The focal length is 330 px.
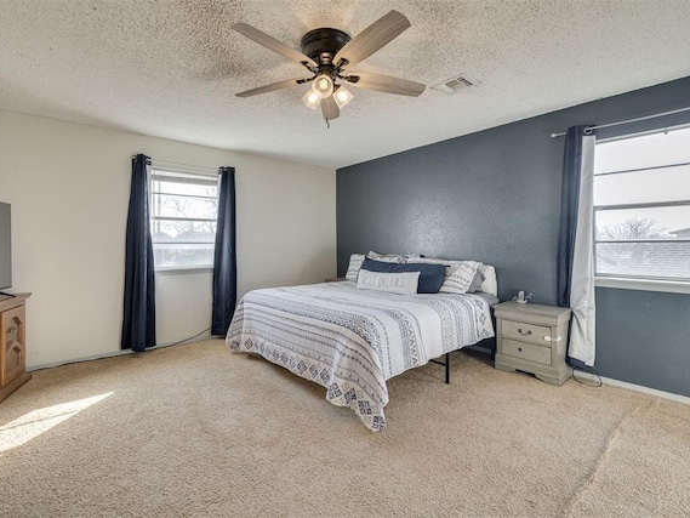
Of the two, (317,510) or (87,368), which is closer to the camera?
(317,510)

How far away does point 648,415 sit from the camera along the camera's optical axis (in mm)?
2340

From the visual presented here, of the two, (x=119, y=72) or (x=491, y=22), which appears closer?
(x=491, y=22)

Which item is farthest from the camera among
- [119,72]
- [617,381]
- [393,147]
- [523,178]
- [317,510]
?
[393,147]

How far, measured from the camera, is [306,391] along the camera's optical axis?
8.62 feet

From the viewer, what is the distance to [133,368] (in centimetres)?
308

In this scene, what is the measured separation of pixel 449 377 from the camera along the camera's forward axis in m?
2.89

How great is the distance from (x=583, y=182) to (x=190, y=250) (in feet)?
13.4

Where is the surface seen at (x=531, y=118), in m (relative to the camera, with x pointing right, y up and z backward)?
(1.79, 1.35, -3.29)

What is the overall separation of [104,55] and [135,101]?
27.1 inches

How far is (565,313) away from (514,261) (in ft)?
2.36

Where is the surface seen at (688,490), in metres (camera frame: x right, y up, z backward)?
(1.61, -1.09, -1.64)

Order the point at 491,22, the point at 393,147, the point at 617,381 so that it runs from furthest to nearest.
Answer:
the point at 393,147
the point at 617,381
the point at 491,22

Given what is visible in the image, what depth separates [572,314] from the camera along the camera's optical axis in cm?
295

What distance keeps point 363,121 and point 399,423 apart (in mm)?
2677

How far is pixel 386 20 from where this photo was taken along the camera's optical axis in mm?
1458

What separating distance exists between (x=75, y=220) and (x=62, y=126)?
0.89 m

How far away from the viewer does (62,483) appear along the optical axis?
5.15 ft

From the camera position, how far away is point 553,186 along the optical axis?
10.4 ft

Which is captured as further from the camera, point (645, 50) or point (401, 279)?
point (401, 279)

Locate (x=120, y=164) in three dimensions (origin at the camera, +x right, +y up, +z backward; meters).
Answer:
(-2.37, 0.99, -3.40)

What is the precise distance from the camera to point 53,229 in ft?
10.0

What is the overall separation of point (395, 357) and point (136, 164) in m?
3.27
